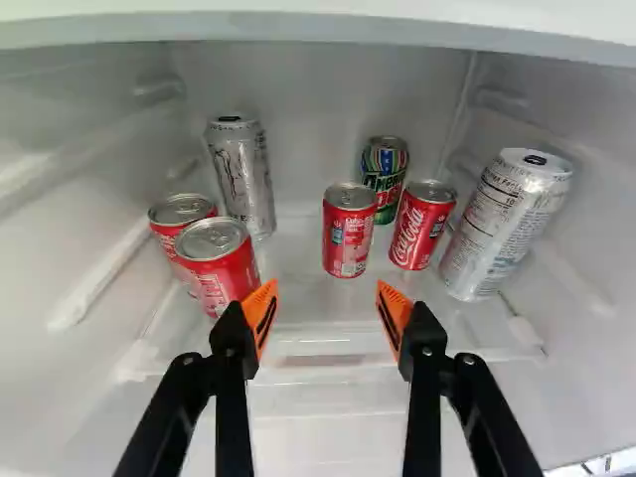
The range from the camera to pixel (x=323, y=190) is 38.8 centimeters.
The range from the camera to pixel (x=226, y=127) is 24.7 centimeters.
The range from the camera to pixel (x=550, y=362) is 22.4 centimeters.
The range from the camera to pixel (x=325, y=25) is 8.1 centimeters.
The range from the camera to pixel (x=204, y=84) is 29.5 centimeters.
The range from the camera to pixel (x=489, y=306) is 27.4 centimeters.
